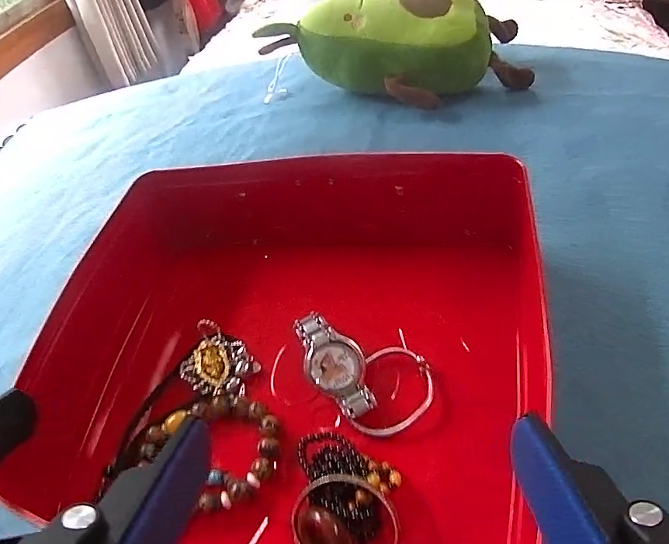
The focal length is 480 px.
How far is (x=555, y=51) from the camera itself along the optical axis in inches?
18.15

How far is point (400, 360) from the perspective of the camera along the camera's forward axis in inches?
9.85

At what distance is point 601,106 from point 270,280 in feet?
1.101

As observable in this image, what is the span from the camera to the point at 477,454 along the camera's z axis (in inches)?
8.11

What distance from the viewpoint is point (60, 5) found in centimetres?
146.3

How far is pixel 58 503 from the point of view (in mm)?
219

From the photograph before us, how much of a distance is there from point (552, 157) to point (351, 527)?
298 mm

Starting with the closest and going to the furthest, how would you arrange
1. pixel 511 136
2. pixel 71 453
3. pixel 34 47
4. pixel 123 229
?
pixel 71 453
pixel 123 229
pixel 511 136
pixel 34 47

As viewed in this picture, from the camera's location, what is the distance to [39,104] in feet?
4.785

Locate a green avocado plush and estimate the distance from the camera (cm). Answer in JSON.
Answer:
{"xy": [400, 39], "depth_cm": 37.6}

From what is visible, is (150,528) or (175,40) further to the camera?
(175,40)

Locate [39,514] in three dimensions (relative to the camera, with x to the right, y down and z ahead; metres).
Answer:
(-0.167, 0.132, 0.204)

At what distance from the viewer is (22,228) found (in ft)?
1.442

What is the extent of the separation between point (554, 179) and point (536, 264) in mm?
158

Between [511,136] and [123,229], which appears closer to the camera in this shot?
[123,229]

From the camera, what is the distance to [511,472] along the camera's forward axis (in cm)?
19.6

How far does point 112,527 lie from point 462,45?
0.413 meters

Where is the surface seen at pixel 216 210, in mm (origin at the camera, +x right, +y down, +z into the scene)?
(-80, -42, 318)
